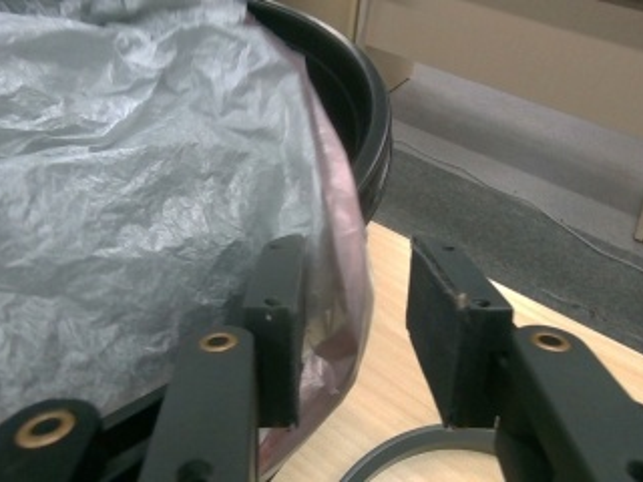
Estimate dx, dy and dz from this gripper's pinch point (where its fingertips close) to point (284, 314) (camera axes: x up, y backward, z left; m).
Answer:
(-0.005, 0.040, 0.014)

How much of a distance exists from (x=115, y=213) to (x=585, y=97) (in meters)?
1.538

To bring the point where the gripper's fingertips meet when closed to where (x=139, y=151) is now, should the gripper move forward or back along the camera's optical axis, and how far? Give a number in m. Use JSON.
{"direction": "forward", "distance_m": 0.039}

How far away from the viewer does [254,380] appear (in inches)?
2.40

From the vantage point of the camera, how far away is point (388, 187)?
1562mm

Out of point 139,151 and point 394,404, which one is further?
point 394,404

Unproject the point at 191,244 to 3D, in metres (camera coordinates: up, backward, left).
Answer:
(-0.001, -0.128, 0.038)

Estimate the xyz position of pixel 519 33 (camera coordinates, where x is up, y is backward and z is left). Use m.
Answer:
(0.635, -1.332, -0.604)

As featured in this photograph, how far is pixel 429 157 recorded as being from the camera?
1.709 meters

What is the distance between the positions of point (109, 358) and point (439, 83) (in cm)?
229.9

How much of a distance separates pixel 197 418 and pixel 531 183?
1.801 meters

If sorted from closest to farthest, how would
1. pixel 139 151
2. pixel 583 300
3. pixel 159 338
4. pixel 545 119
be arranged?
pixel 159 338 < pixel 139 151 < pixel 583 300 < pixel 545 119

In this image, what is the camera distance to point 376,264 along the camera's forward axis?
0.469 meters

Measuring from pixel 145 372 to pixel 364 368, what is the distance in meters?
0.293

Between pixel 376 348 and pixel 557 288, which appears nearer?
pixel 376 348

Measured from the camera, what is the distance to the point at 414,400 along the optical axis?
0.365 metres

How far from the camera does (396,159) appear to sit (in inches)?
66.29

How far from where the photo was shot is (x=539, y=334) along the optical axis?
0.070 m

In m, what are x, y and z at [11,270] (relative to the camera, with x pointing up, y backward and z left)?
(-0.008, -0.113, 0.081)

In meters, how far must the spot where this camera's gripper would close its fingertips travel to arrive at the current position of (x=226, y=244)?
0.042

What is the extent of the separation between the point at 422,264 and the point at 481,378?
1.02 inches

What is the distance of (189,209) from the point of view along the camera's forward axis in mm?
138

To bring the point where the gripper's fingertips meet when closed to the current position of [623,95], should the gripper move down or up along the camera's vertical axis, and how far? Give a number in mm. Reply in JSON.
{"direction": "up", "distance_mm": 430}

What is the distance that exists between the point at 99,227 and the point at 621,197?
1928mm

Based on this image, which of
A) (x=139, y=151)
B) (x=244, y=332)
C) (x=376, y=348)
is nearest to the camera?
(x=244, y=332)

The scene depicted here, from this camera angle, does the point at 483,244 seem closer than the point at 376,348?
No

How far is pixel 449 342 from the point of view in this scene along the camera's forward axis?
0.080 m
